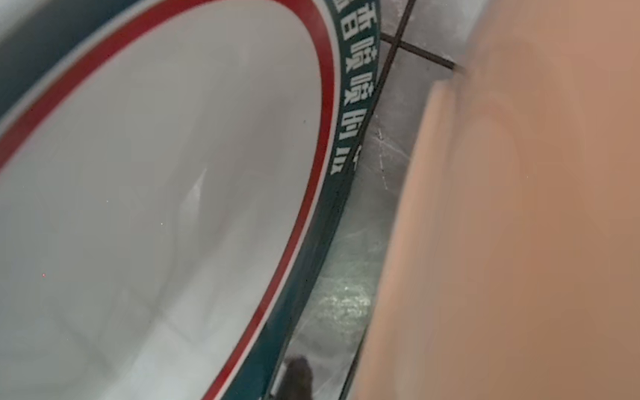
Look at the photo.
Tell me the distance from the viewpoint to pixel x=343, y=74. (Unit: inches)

Its depth is about 5.9 inches.

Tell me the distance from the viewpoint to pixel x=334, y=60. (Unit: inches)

Its depth is about 5.5 inches.

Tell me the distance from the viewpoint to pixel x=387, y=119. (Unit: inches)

Its depth is about 7.8 inches.

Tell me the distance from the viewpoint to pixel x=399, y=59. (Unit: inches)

Its depth is about 7.5 inches.

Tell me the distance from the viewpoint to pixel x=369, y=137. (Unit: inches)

Its depth is about 7.9 inches.

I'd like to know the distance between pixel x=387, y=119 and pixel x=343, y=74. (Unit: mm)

They're about 53 millimetres apart.

